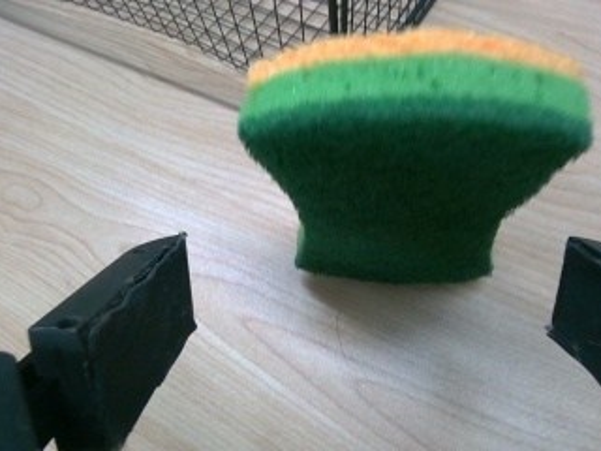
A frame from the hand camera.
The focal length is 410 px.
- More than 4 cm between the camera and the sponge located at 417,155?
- yes
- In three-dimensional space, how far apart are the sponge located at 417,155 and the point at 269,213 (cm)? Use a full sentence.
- The distance separating the sponge located at 417,155 and the point at 269,213 is roughly 11.1 cm.
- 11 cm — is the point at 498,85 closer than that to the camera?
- yes
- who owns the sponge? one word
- Unknown
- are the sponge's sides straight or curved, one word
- Curved
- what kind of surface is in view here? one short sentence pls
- It's a light surface with a wood-grain pattern.
